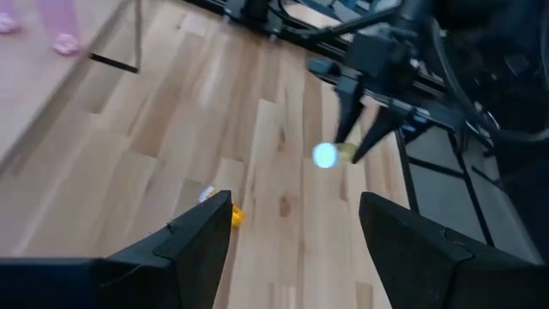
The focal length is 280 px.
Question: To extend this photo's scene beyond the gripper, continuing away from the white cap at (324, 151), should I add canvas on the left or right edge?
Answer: left

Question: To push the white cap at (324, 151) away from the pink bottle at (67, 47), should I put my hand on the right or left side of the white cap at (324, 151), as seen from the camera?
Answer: left

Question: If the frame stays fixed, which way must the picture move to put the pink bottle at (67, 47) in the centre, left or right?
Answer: right

